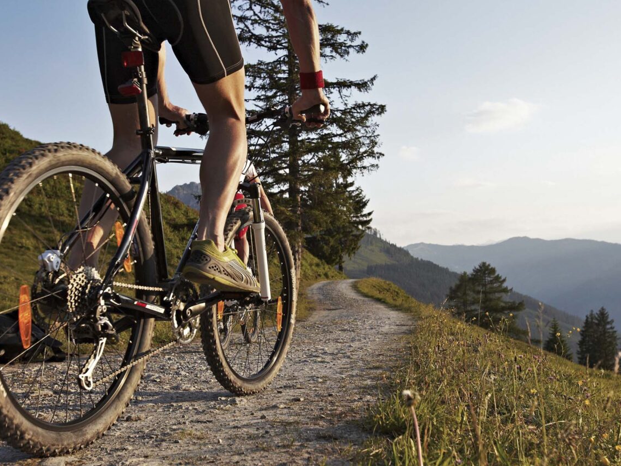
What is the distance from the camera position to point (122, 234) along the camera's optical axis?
2.24 m

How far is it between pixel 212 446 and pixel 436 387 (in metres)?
1.42

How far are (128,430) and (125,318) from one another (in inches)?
23.1

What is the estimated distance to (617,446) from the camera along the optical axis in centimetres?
220

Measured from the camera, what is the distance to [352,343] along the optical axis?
6.06 m

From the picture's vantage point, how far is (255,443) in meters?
2.12

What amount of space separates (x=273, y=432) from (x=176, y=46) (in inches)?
73.2

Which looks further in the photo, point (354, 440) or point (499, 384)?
point (499, 384)

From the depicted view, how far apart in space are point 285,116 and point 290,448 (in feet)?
6.38

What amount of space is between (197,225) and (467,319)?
19.1 ft

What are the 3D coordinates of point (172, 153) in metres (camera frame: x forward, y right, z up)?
(2.78, -0.79, 0.46)

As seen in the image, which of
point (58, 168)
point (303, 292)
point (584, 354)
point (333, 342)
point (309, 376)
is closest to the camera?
point (58, 168)

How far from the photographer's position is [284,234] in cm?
371

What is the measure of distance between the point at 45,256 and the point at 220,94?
1142 mm

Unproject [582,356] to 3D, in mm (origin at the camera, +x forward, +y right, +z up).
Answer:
(48451, 27407, -12438)

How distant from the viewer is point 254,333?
3541mm

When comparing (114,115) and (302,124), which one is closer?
(114,115)

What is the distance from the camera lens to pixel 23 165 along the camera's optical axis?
1707mm

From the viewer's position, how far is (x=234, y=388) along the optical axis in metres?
2.93

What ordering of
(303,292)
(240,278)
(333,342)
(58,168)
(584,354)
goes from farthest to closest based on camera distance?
(584,354), (303,292), (333,342), (240,278), (58,168)

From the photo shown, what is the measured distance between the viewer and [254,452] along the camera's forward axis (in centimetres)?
201

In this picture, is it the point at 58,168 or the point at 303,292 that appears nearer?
the point at 58,168

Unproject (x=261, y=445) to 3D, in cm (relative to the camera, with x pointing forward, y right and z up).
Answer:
(208, -21, -92)
